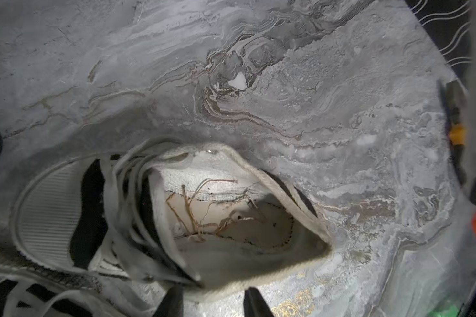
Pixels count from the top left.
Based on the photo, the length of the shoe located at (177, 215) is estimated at 22 cm.
